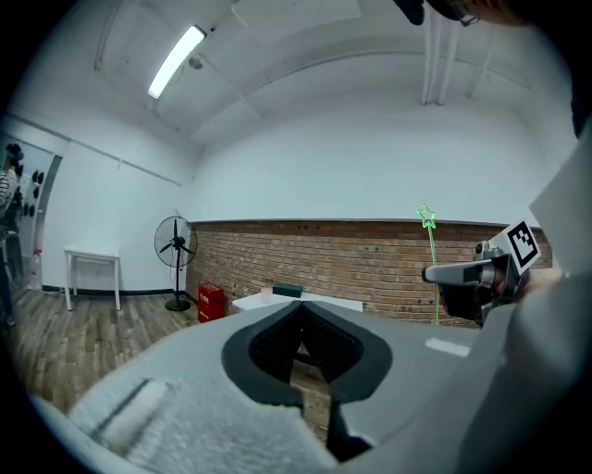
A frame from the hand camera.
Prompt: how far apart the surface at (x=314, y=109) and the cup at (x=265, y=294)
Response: Approx. 2.080 metres.

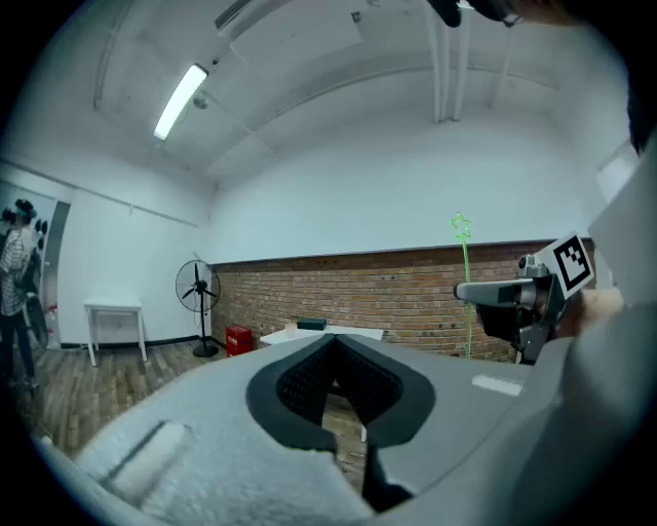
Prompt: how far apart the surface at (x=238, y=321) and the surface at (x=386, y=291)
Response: Approx. 2.074 metres.

